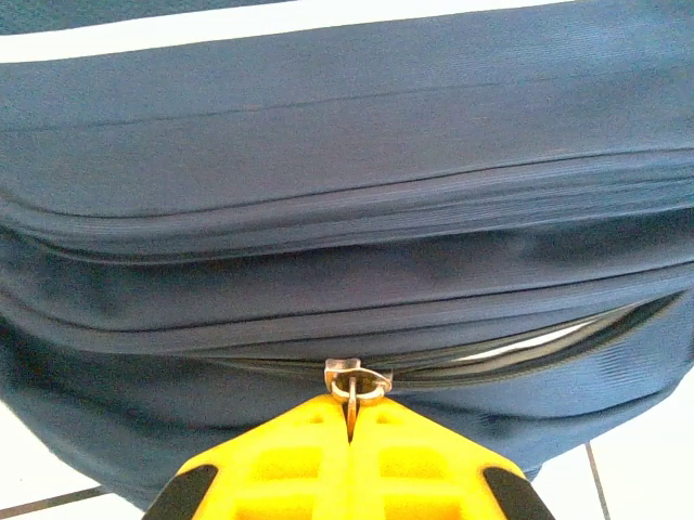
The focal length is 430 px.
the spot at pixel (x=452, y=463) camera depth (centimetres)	6.6
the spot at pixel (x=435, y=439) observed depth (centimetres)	7.2
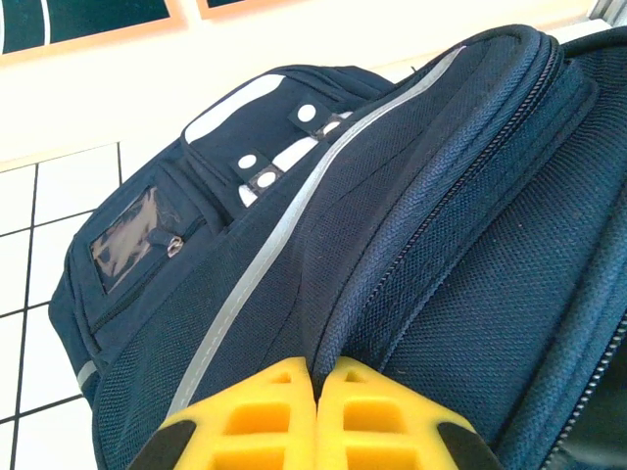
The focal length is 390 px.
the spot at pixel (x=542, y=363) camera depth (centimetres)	8.0
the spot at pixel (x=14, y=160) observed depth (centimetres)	48.0
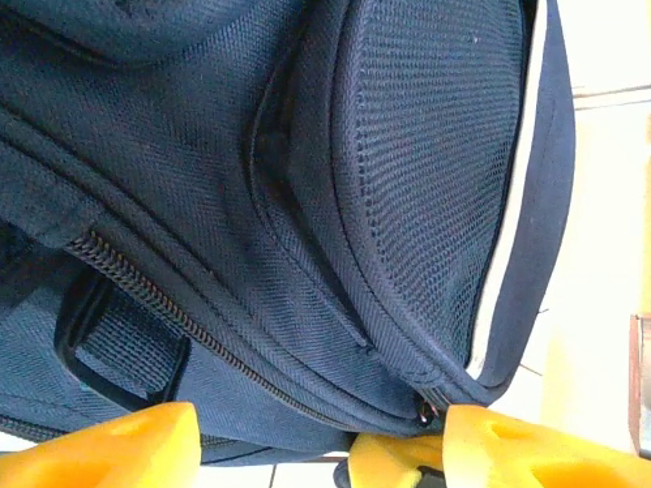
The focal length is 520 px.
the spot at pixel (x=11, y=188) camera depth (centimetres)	7.7
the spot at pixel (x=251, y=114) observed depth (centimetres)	10.5
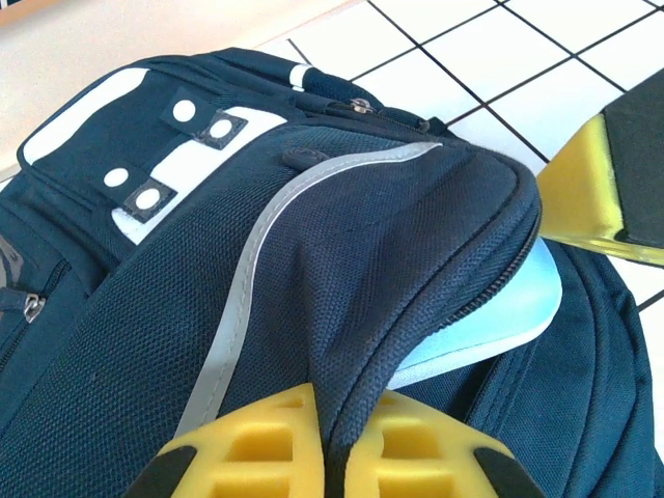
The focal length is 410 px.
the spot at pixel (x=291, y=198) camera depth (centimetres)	12.3
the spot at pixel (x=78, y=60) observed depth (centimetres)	38.9
